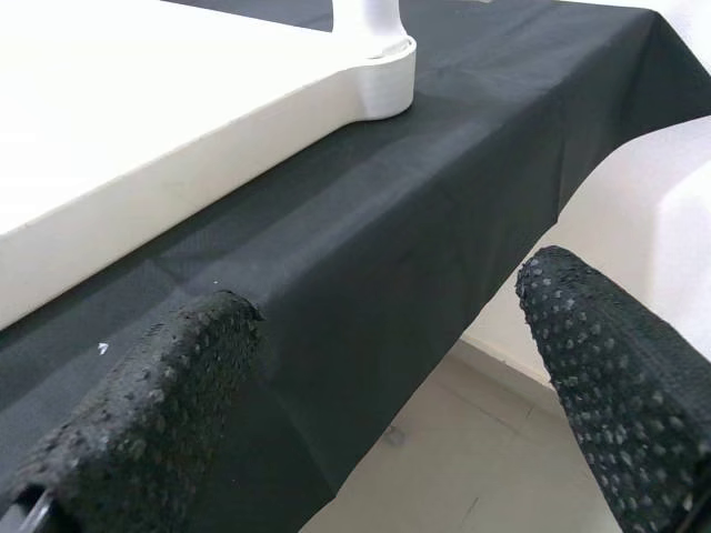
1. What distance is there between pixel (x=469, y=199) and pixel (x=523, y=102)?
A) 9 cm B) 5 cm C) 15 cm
A
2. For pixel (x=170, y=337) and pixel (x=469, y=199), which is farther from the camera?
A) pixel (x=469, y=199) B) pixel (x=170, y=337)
A
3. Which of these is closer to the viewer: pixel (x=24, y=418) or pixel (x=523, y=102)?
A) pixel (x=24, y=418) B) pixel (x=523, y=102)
A
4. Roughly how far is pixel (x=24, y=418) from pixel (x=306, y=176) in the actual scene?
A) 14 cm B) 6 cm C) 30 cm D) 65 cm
A
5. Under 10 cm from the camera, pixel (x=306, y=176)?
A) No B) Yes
A
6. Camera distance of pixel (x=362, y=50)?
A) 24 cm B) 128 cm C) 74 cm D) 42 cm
A
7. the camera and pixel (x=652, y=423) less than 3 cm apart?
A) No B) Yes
A
